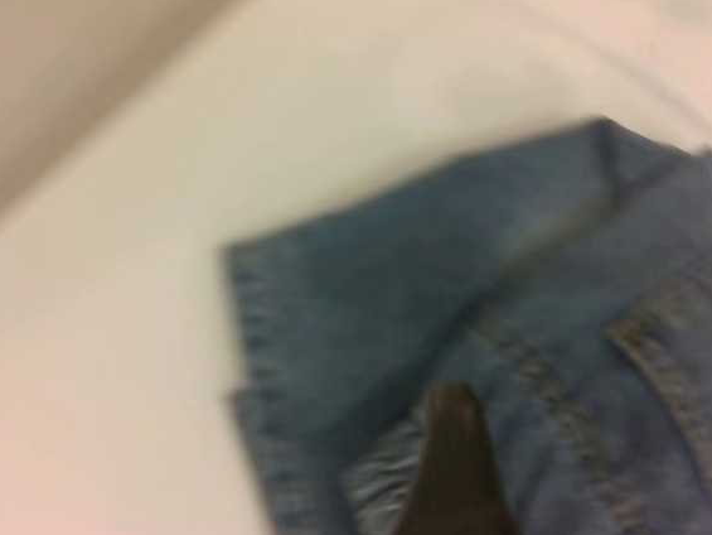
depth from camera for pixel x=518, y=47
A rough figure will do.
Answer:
~39 cm
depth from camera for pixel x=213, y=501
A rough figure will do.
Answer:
~37 cm
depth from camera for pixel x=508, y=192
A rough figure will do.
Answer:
~38 cm
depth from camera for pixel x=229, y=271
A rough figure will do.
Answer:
~38 cm
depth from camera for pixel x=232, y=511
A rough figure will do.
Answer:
~37 cm
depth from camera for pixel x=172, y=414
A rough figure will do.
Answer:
~37 cm
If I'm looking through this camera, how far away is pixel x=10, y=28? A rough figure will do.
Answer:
~37 cm
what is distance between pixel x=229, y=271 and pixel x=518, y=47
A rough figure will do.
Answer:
~18 cm
